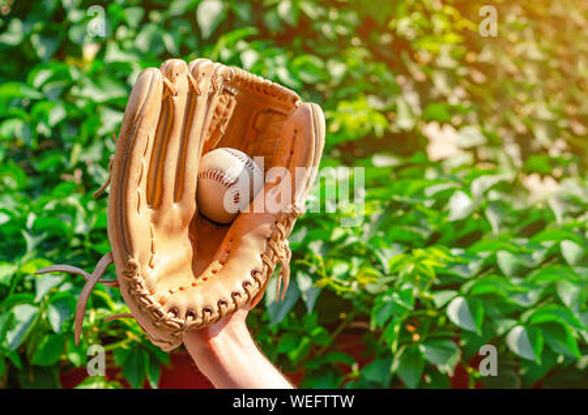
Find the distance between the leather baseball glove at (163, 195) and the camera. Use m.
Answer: 0.857
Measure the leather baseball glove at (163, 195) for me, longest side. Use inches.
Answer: 10.8
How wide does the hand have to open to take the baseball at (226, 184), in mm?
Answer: 74
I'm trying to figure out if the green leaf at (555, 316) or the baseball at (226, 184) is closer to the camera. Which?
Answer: baseball
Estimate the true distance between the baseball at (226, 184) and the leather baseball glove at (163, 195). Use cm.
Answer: 6.7
